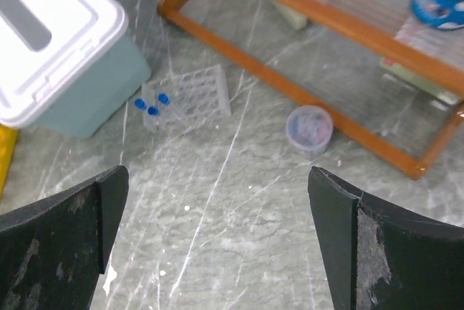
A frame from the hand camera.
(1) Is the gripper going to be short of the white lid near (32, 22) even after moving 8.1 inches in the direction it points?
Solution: Yes
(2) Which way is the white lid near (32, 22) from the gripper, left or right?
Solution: Left
